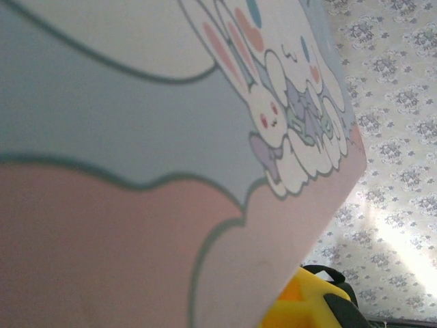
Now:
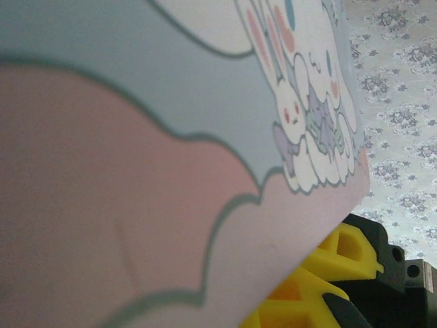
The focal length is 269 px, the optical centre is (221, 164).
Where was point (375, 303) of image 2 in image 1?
out of view
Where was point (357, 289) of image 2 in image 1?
out of view
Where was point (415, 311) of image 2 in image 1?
out of view
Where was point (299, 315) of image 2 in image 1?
on the gripper
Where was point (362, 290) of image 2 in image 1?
out of view
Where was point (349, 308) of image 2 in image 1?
on the gripper
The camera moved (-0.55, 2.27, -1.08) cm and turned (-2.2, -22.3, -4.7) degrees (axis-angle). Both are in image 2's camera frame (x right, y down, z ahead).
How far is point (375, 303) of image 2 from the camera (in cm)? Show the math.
In image 1: out of view, so can't triangulate
Estimated depth ≈ 12.8 cm
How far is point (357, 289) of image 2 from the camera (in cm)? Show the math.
In image 1: out of view, so can't triangulate
Estimated depth ≈ 12.2 cm
